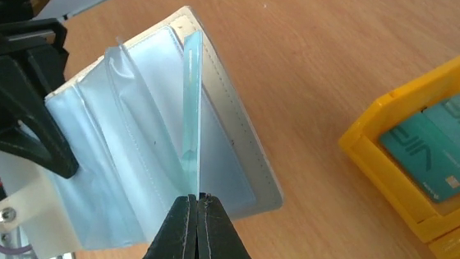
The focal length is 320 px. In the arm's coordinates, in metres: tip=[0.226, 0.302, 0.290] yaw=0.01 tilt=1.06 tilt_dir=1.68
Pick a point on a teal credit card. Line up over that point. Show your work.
Teal credit card: at (416, 142)
Going straight down, the gripper lands at: (196, 213)
Error right in the picture ≈ 0.196 m
Error up in the picture ≈ 0.135 m
Picture right, in the arm's axes = (cos(yaw), sin(yaw)) = (cos(0.01), sin(0.01)) = (1.000, 0.010)
Picture up, in the arm's axes = (-sin(yaw), cos(yaw)) = (-0.010, 1.000)
Move = error right × picture right + error up × picture up = 0.196 × (1.000, 0.010) + 0.135 × (-0.010, 1.000) = (0.195, 0.137) m
Target = tip + move = (0.226, 0.302) + (0.195, 0.137) = (0.421, 0.439) m
Length of the move = √(0.195² + 0.137²) = 0.238 m
Lined up before moving (within 0.02 m)? 0.238 ≥ 0.02, so no
